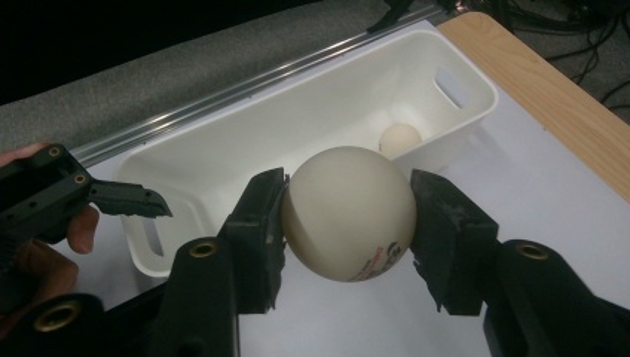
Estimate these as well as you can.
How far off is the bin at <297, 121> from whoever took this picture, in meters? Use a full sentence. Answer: Seen from the camera, the bin at <297, 121> lies at a depth of 0.289m.
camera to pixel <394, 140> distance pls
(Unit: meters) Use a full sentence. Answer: Seen from the camera, pixel <394, 140> lies at a depth of 0.292m.
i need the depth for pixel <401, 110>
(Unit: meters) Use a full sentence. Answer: From the lens, pixel <401, 110> is about 0.340m away.
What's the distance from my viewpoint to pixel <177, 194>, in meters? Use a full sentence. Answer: In camera coordinates, pixel <177, 194> has a depth of 0.286m.
